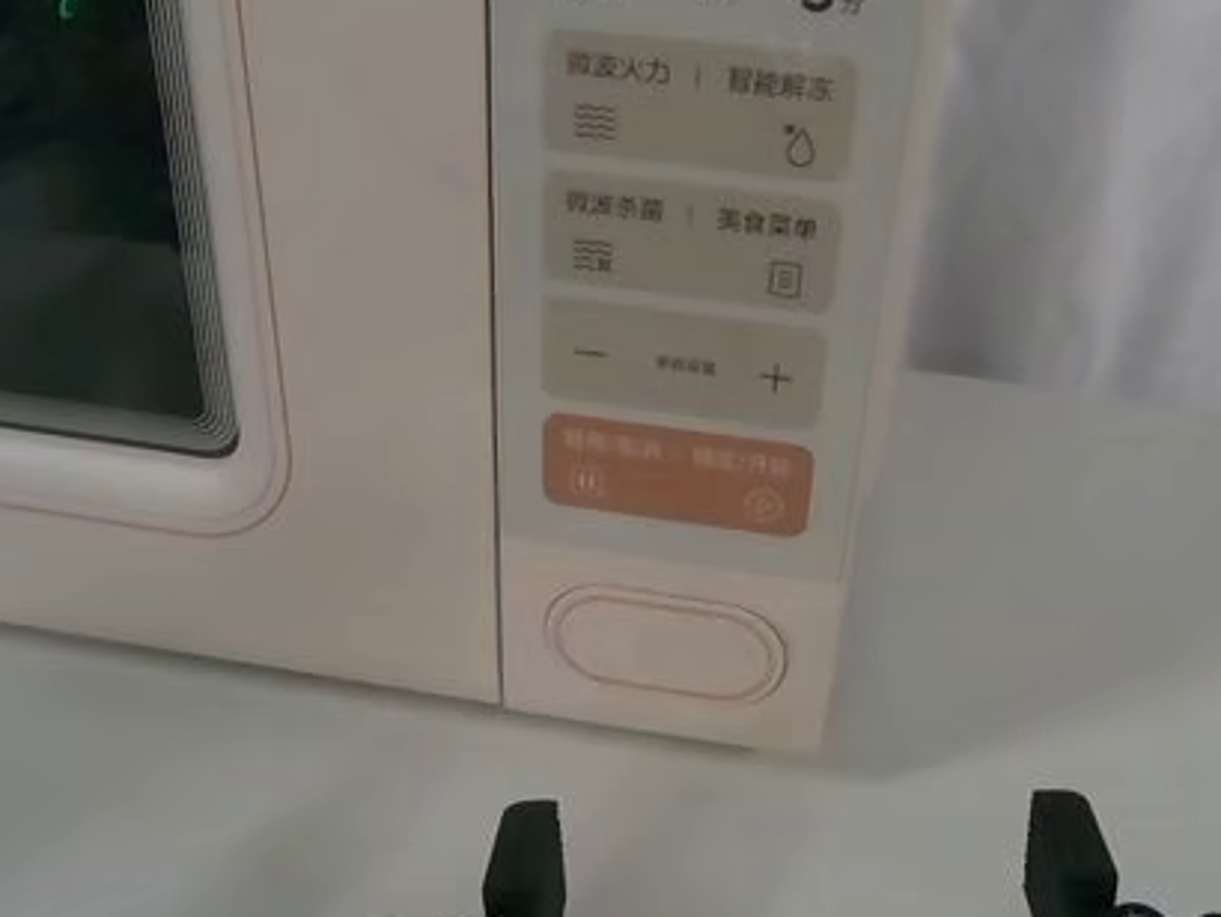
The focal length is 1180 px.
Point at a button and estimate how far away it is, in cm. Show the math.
Location: (632, 641)
Endpoints: (545, 627), (784, 661)
Span in the image = √((784 - 545)² + (661 - 627)²) = 241 px
Real span ≈ 5.7 cm
Depth = focal length · real span / span in the image = 1180 · 5.7 / 241 = 27.9 cm
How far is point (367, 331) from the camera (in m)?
0.250
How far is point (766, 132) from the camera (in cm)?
21.8
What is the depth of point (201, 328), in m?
0.260
